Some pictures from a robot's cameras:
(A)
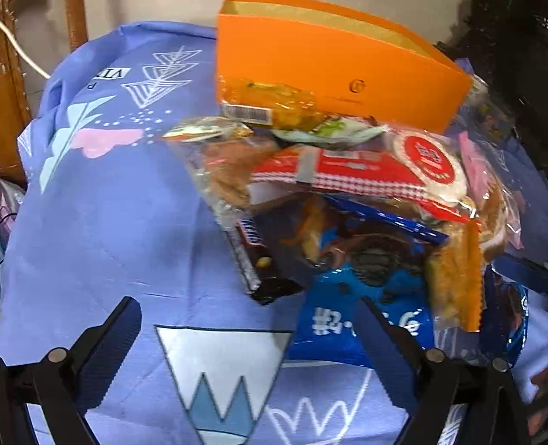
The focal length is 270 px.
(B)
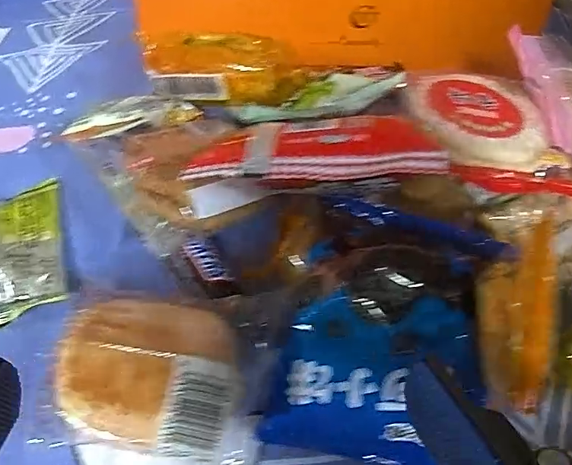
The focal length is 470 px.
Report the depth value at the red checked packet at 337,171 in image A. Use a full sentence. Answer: The depth at the red checked packet at 337,171 in image A is 140 mm.
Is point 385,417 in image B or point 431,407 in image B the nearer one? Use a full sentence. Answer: Of point 385,417 in image B and point 431,407 in image B, nearest the camera position is point 431,407 in image B.
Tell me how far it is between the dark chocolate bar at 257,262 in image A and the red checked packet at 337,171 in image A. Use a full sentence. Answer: The straight-line distance between the dark chocolate bar at 257,262 in image A and the red checked packet at 337,171 in image A is 76 mm.
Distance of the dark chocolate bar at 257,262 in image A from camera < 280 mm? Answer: yes
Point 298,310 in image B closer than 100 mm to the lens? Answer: no
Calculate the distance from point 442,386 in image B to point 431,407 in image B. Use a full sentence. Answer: Measured point to point, point 442,386 in image B and point 431,407 in image B are 7 mm apart.
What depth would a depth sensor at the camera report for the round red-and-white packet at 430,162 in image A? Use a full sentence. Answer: The round red-and-white packet at 430,162 in image A sits 172 mm from the camera.
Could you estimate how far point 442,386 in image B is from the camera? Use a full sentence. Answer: The estimated depth of point 442,386 in image B from the camera is 95 mm.
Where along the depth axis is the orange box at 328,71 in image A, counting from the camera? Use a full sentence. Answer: The camera sees the orange box at 328,71 in image A at a depth of 254 mm.
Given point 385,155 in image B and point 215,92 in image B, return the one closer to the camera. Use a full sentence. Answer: Of point 385,155 in image B and point 215,92 in image B, the camera is closer to point 385,155 in image B.
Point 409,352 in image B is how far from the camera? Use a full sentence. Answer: Relative to the camera, point 409,352 in image B sits at a depth of 153 mm.
